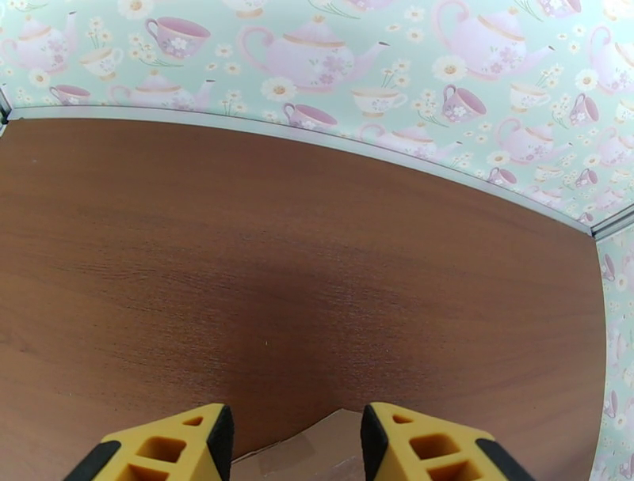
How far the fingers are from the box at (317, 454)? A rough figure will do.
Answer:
226 mm
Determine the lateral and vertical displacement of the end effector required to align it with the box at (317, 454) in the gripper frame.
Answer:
right 14 mm, down 206 mm
